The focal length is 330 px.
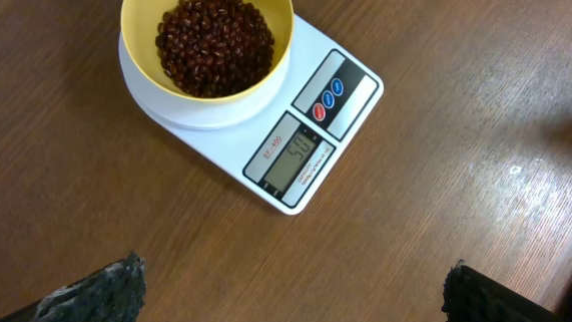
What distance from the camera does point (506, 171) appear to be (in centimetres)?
30.7

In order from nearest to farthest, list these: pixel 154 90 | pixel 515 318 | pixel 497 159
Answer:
pixel 515 318 < pixel 154 90 < pixel 497 159

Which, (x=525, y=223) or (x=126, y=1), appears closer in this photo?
(x=126, y=1)

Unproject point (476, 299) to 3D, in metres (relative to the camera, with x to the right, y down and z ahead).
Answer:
(0.050, 0.036, 0.081)

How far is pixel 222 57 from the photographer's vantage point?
26.0 centimetres

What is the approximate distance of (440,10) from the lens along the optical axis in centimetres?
32.9

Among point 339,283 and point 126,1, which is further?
point 339,283

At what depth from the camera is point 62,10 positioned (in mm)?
319

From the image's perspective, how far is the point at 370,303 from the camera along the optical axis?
0.943ft

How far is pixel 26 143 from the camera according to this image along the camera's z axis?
30.0cm

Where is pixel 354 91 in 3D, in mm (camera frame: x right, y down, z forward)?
(62, -63, 295)

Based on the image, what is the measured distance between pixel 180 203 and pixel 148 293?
8.2 centimetres

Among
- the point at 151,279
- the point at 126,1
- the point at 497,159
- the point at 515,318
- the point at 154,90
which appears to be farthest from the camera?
the point at 497,159

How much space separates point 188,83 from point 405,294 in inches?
10.31

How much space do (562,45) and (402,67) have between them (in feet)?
0.58

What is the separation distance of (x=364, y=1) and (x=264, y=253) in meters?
0.27

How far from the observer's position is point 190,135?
0.28 meters

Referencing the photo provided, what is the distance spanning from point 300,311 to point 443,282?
135 millimetres

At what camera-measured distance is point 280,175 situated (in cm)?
28.2

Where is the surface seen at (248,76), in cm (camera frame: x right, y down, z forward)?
(-3.0, -6.8, 26.7)

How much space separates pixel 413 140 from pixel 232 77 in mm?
178

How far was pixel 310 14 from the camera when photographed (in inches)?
12.76
